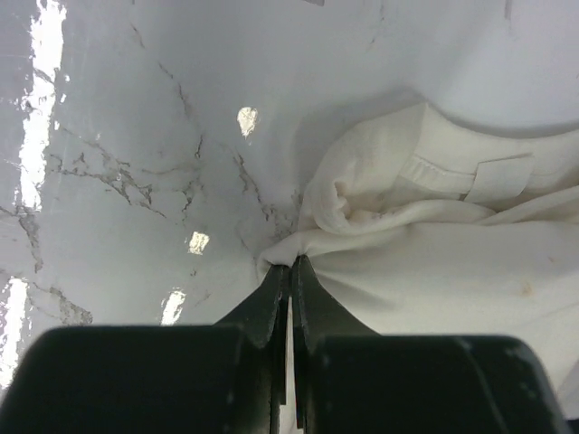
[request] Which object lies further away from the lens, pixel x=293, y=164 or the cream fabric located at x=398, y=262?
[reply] the cream fabric located at x=398, y=262
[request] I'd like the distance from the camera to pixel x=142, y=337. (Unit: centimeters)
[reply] 3.3 cm
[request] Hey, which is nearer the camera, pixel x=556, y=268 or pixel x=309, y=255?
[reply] pixel x=309, y=255
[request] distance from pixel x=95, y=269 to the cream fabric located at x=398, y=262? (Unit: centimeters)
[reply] 12.2 cm
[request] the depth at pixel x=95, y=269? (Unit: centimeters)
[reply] 12.8 cm
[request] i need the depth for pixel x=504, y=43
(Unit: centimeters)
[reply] 13.1 cm
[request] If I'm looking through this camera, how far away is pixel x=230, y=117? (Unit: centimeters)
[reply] 11.3 cm
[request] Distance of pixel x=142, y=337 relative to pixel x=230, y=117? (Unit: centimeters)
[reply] 9.1 cm
